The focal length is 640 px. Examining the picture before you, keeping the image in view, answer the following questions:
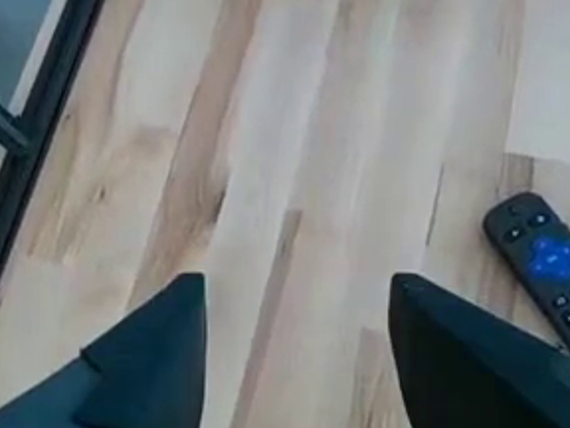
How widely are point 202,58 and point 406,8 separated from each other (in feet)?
0.51

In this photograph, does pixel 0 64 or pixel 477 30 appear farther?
pixel 0 64

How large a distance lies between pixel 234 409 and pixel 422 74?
261 mm

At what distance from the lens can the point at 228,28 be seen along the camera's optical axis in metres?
0.49

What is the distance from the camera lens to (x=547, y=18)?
1.513 feet

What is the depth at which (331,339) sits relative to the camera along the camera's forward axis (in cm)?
40.3

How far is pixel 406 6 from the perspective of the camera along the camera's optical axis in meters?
0.48

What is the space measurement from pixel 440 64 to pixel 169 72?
0.20 m

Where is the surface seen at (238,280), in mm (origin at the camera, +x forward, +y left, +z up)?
(421, 31, -43)

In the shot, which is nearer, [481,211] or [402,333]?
[402,333]

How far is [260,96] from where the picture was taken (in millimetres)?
466

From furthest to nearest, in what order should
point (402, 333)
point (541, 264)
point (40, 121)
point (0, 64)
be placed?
point (0, 64), point (40, 121), point (541, 264), point (402, 333)

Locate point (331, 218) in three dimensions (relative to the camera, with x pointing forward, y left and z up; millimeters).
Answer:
(430, -30, -3)

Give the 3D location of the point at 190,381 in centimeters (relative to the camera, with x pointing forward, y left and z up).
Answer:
(8.6, 1.3, -2.2)

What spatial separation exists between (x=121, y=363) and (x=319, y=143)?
386 mm

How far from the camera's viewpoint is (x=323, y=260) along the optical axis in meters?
0.42

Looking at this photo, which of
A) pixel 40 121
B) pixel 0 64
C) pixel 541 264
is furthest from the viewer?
pixel 0 64

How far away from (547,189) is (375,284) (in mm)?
128

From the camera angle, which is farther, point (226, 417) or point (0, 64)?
point (0, 64)

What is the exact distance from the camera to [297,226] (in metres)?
0.43

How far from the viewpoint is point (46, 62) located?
475mm

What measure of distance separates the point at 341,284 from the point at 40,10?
4.476 feet

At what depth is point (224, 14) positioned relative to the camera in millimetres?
492
